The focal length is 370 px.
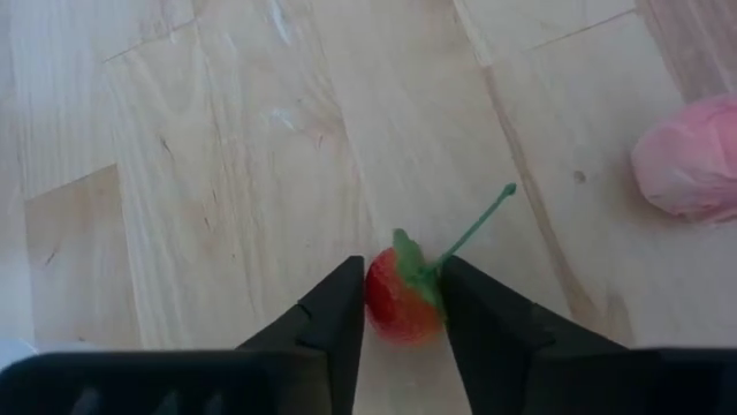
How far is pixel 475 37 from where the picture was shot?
111 millimetres

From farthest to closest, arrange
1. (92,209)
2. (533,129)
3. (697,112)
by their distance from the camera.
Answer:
(92,209)
(533,129)
(697,112)

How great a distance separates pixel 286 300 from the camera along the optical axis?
4.56 inches

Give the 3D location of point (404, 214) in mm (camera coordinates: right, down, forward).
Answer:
(10, 1, 109)

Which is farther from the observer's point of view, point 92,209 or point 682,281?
point 92,209

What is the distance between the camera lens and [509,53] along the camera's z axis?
10.7cm

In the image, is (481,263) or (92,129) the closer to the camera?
(481,263)

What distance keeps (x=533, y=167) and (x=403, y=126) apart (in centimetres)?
3.9

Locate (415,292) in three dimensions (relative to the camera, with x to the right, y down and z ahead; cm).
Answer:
(1.1, 2.1, 9.5)

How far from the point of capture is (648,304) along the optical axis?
3.56 inches

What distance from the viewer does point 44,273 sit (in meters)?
0.144

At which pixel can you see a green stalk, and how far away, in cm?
(477, 224), 10.3 cm

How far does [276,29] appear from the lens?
130 millimetres

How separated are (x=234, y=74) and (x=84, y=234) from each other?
0.084m

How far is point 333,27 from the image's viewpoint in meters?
0.124

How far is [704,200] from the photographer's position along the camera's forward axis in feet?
0.275

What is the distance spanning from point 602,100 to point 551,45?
21mm

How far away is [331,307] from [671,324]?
0.082m
